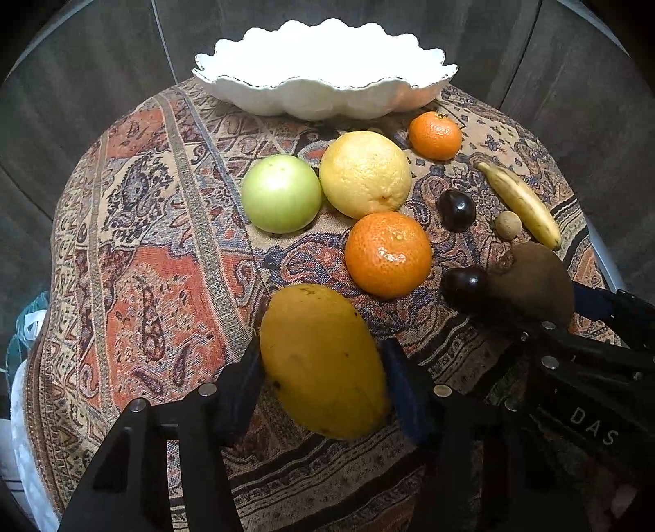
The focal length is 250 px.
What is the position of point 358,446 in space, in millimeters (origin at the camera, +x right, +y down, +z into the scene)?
(17, 86, 107)

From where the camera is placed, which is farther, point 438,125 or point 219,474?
point 438,125

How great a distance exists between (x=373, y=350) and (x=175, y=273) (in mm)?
128

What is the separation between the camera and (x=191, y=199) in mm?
166

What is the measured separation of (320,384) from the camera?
0.286 feet

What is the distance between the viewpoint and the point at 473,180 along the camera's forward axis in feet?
0.598

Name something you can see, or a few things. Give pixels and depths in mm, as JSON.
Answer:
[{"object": "cloth", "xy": [156, 287], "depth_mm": 137}, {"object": "white scalloped bowl", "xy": [328, 102], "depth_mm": 153}, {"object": "green round fruit", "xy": [281, 194], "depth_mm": 128}, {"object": "small tan fruit", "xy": [508, 224], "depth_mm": 145}, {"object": "yellow mango", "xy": [323, 361], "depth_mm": 90}, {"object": "banana", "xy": [519, 200], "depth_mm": 155}]

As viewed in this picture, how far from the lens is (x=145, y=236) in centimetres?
15.1

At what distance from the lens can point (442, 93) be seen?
24.6cm

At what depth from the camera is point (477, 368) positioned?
4.77 inches

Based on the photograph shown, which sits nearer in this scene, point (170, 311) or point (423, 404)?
point (423, 404)

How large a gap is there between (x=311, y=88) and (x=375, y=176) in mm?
84

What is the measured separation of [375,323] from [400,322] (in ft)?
0.047

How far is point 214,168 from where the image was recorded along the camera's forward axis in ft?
0.588

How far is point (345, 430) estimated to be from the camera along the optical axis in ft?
0.287

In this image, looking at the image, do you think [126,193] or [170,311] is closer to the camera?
[170,311]

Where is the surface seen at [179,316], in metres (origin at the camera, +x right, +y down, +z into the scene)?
(-0.087, 0.023, 0.131)

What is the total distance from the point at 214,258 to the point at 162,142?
0.177m
